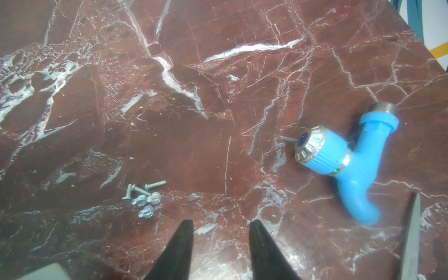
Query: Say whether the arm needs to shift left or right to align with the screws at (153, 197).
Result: left
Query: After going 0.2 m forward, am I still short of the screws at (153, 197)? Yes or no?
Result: no
